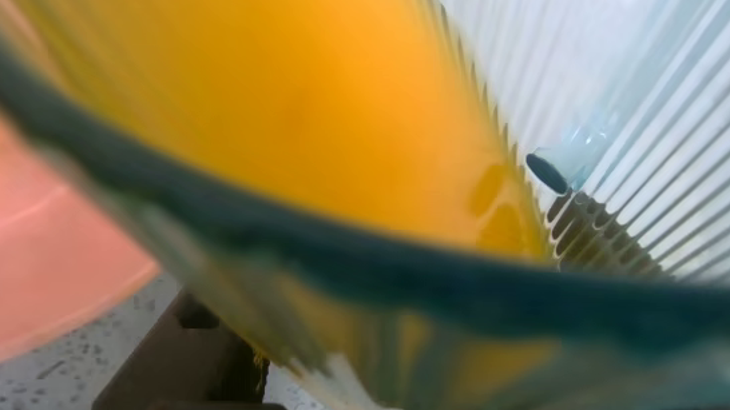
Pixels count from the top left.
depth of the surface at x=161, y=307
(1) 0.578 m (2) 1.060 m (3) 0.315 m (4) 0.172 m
4
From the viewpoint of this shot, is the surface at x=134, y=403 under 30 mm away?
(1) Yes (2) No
2
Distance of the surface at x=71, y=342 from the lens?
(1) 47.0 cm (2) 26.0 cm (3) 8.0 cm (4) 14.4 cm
4
